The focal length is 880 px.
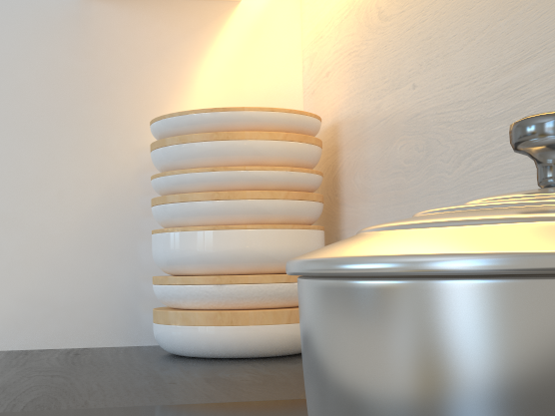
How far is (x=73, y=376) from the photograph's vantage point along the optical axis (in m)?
1.07

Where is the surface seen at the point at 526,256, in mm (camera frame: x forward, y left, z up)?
(290, -80, -16)

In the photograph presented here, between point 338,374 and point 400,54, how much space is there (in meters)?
0.80

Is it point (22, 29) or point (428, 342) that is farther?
point (22, 29)

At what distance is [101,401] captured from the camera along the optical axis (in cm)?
87

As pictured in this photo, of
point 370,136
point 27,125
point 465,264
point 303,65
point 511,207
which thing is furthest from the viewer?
point 303,65

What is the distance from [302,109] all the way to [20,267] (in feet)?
1.84

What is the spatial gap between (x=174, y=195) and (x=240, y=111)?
0.15 metres

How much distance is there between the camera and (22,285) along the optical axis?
1.45 m

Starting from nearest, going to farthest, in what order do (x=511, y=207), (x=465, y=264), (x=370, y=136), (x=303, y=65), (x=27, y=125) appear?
(x=465, y=264) < (x=511, y=207) < (x=370, y=136) < (x=27, y=125) < (x=303, y=65)

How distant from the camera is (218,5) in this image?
1558 mm

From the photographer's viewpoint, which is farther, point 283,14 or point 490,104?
point 283,14

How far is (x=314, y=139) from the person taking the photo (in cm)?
132

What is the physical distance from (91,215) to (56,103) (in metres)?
0.20

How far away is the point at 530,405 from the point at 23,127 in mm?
1300

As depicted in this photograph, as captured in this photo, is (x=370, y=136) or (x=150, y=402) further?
(x=370, y=136)

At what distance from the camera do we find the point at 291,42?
1582mm

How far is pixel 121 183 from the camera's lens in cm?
150

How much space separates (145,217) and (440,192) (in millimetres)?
662

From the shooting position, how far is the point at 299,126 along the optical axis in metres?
1.30

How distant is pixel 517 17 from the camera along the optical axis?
2.65 ft

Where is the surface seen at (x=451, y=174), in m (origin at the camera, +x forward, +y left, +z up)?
(0.95, -0.18, 0.04)

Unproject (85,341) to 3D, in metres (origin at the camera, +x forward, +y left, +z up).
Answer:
(1.47, 0.32, -0.23)
